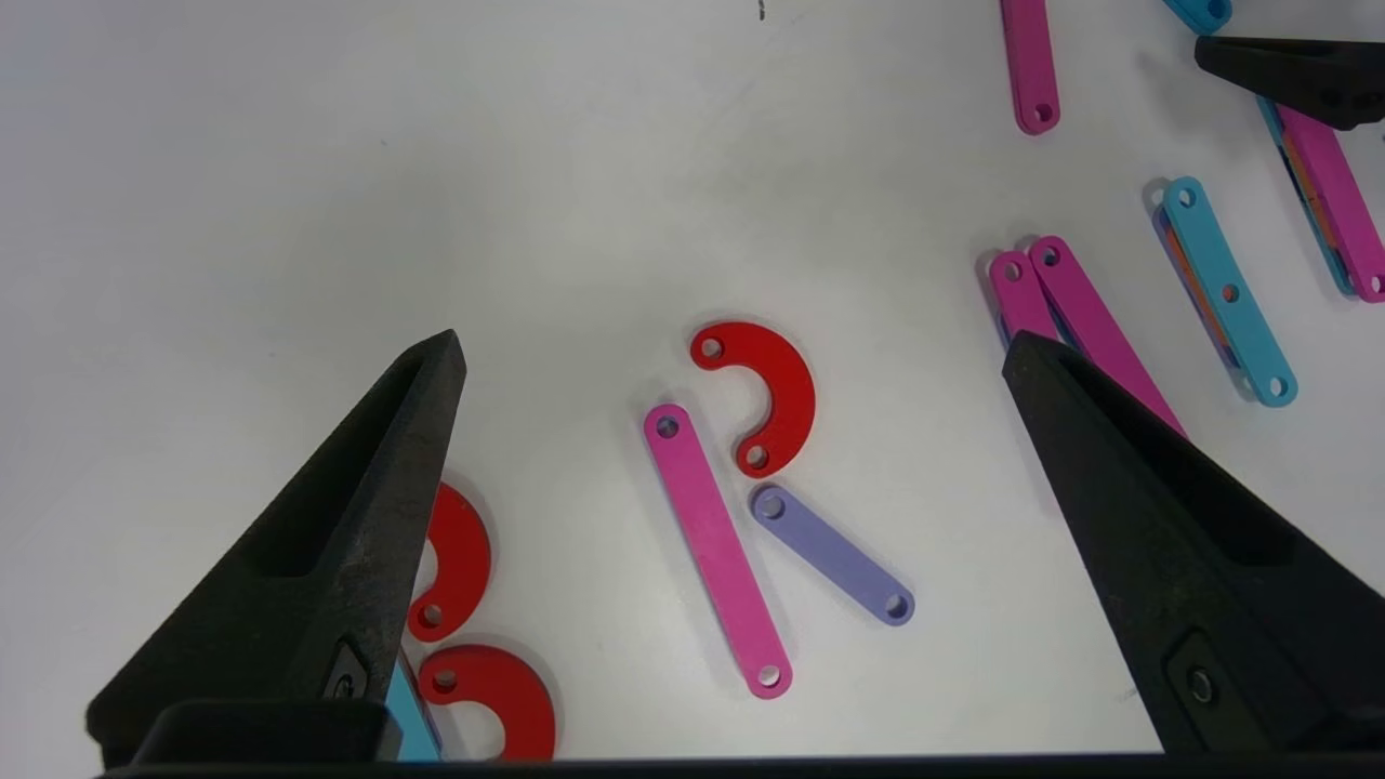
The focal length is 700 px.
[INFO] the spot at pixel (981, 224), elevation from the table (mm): 0
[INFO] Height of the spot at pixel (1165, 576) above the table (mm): 227
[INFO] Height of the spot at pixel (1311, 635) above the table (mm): 242
